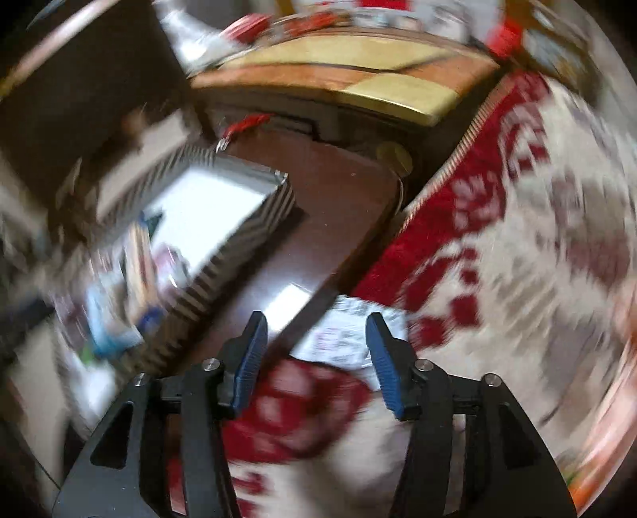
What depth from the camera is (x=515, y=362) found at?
5.19 inches

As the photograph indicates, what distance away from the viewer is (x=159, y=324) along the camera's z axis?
5.79 inches

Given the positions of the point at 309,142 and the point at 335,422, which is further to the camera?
the point at 309,142

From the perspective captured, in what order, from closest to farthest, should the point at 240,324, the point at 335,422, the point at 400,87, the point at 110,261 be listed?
the point at 335,422 < the point at 240,324 < the point at 110,261 < the point at 400,87

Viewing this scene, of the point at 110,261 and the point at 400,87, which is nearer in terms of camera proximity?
the point at 110,261

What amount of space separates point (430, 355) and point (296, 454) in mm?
118

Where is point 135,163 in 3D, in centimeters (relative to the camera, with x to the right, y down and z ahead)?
(-133.0, -71.4, 135.3)

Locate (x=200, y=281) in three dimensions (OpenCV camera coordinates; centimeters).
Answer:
(-8.5, 1.6, 16.7)

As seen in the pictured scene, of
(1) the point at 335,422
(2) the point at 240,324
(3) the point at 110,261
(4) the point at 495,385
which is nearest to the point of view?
(4) the point at 495,385

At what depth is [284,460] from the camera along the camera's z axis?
5.16 inches

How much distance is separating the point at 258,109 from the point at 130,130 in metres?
1.906

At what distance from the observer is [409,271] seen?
195 mm

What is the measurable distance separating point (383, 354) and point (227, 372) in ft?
0.196

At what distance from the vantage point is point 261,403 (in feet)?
0.519

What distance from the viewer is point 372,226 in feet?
0.679

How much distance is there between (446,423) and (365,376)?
0.327 ft

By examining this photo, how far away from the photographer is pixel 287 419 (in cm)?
14.6

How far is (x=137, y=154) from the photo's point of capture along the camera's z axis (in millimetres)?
1445

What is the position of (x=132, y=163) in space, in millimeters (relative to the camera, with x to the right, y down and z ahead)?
(-1393, -738, 1377)

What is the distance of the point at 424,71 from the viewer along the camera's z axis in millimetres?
388

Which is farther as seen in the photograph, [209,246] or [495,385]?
[209,246]

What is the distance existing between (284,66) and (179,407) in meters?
0.729

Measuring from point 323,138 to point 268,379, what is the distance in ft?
1.708
